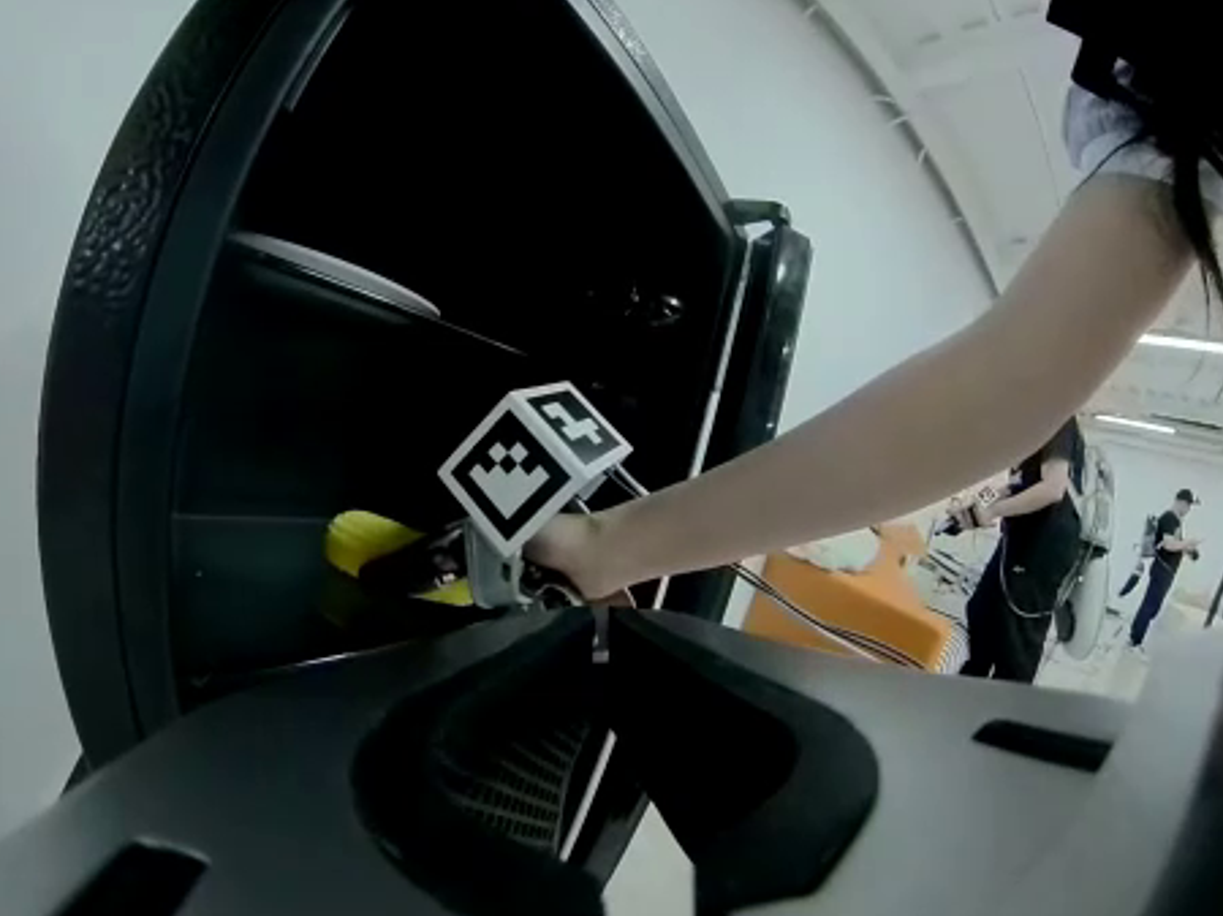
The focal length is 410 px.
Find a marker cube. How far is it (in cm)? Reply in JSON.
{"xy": [536, 466], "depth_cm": 20.9}
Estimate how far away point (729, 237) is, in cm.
33.7
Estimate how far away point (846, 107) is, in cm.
143.9
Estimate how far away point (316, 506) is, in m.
0.361
